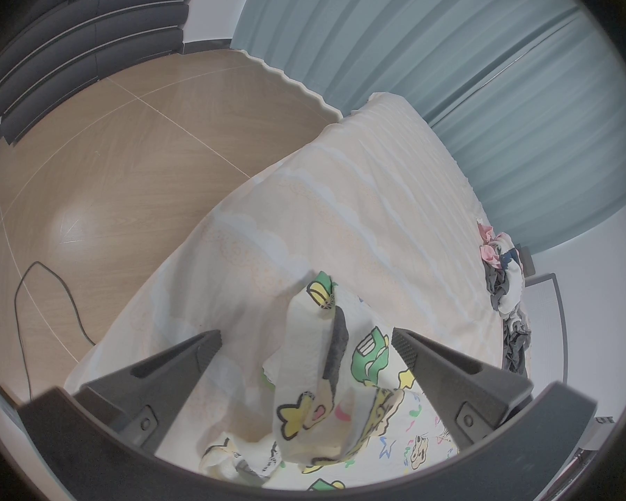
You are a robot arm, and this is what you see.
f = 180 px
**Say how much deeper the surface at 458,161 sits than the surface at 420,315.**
About 84 cm.

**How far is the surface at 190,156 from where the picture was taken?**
I'd say 52 cm.

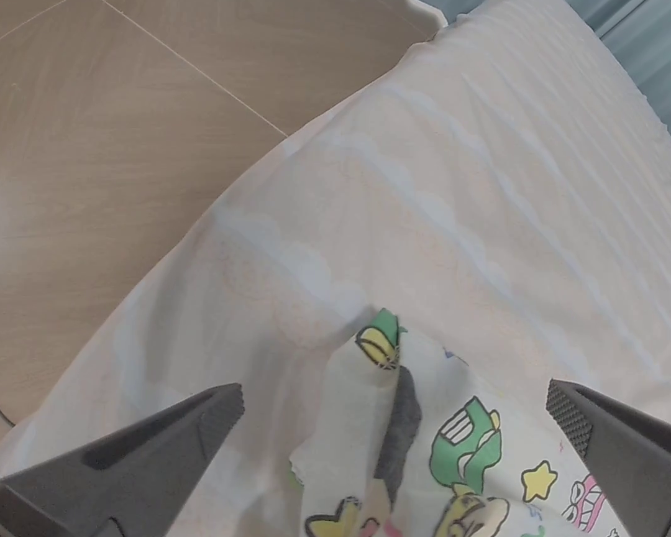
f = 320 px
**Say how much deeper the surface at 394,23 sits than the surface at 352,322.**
About 81 cm.

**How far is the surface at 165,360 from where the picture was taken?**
I'd say 12 cm.

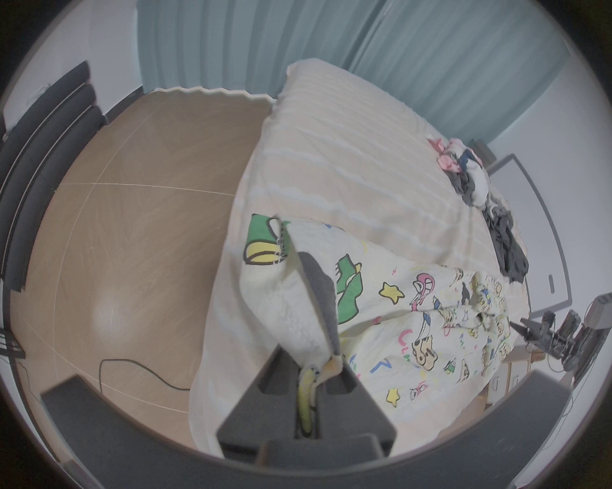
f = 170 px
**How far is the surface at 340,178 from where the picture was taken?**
I'd say 22 cm.

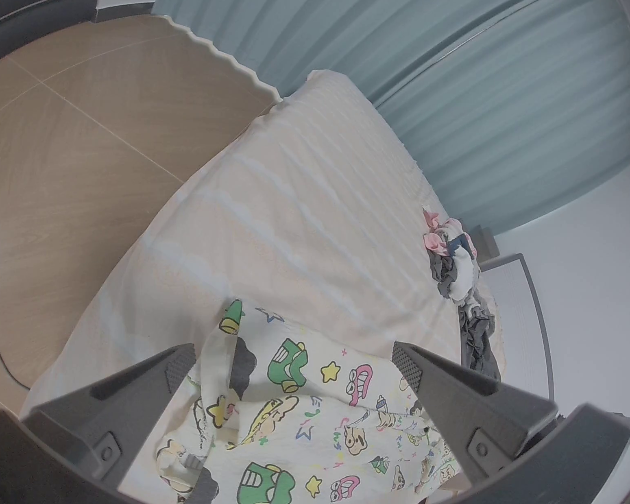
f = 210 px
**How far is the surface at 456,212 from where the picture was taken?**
I'd say 167 cm.

